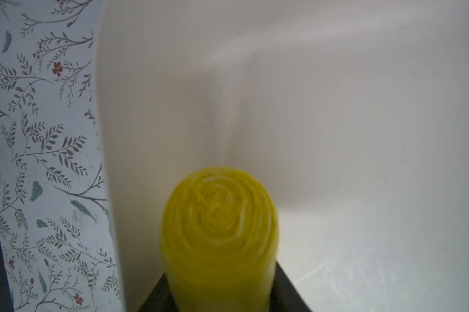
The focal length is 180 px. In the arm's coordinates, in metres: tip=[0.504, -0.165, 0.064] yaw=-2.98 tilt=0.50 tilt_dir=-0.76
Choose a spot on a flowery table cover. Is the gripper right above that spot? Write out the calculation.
Flowery table cover: at (31, 38)
Spot straight below the gripper: (237, 226)
Error right in the image: about -0.227 m
Error up in the image: about 0.164 m
Image right, in the arm's axes = (cos(yaw), sin(yaw)) = (cos(-2.98), sin(-2.98)) = (-0.987, -0.161)
Image up, in the arm's axes = (-sin(yaw), cos(yaw)) = (0.161, -0.987)
Move = error right * image right + error up * image up = -0.227 * (-0.987, -0.161) + 0.164 * (0.161, -0.987) = (0.250, -0.125) m
Target = tip + move = (0.504, -0.165) + (0.250, -0.125) = (0.754, -0.290) m
Distance to move = sqrt(0.250^2 + (-0.125)^2) = 0.280 m
Lined up (within 0.02 m)? 0.280 >= 0.02, so no
